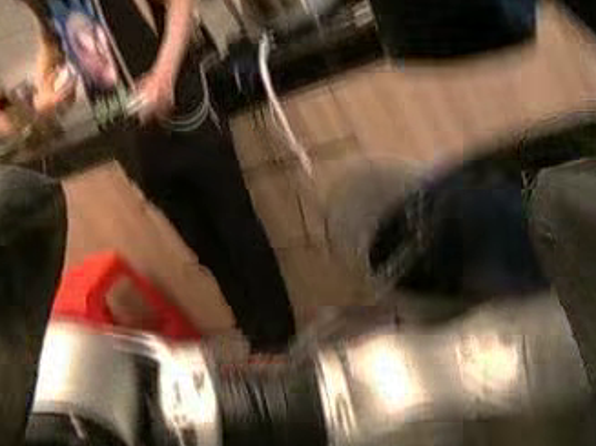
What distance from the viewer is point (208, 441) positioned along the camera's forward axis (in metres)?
0.276

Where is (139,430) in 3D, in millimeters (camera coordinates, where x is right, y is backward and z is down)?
(-57, -270, 75)

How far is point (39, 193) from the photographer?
0.300 ft

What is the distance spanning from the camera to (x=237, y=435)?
28.1 centimetres

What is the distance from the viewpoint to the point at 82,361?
270 millimetres

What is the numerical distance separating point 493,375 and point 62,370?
0.517ft

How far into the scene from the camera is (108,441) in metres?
0.256

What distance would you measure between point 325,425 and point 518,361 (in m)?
0.077

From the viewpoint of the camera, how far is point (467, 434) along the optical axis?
27.8cm

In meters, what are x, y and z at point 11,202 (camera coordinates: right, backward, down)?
(-0.032, -0.083, -0.002)

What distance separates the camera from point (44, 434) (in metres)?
0.246

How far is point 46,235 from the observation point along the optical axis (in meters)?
0.092

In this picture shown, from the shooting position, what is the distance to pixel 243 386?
29.1 centimetres

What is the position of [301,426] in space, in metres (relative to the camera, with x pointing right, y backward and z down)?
(0.001, -0.283, 0.077)
